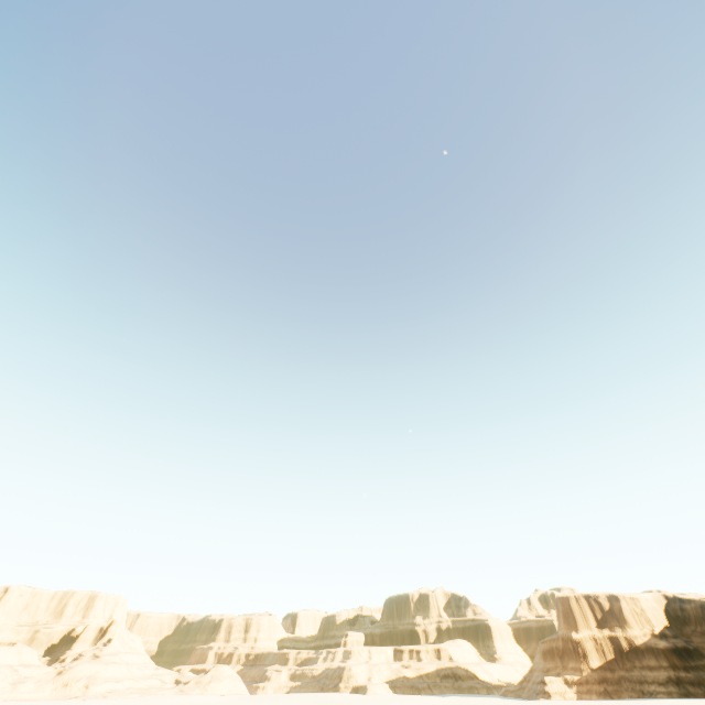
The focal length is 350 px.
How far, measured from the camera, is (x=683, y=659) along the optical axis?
57656mm

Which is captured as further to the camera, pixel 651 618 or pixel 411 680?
pixel 411 680

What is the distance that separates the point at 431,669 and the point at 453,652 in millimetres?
7507

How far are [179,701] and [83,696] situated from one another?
19361 mm

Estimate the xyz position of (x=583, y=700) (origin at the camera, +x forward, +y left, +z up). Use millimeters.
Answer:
(56812, -37194, -56014)

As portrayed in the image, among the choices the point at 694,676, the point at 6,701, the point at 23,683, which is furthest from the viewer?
the point at 23,683

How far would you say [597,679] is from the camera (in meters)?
58.8

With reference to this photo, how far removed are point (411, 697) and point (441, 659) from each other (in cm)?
1867

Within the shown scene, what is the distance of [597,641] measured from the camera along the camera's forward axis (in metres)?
62.8

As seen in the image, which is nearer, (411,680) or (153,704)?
(153,704)

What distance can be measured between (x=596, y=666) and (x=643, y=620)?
12162 millimetres

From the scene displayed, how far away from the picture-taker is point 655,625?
6222cm

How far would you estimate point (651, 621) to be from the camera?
6256 cm

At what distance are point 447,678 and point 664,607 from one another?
44.2 metres

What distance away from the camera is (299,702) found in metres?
61.4

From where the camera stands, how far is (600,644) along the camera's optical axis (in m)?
62.3

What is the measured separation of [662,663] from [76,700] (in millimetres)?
99499

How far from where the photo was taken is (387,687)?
7012 centimetres

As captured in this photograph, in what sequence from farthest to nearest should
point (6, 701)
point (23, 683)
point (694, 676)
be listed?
point (23, 683) > point (6, 701) > point (694, 676)

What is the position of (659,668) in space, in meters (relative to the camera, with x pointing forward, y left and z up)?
(57.09, -49.69, -51.12)

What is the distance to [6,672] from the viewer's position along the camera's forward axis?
6812 centimetres

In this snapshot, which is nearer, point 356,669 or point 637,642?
point 637,642

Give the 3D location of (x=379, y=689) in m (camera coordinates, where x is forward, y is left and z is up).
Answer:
(68.88, -5.27, -65.75)
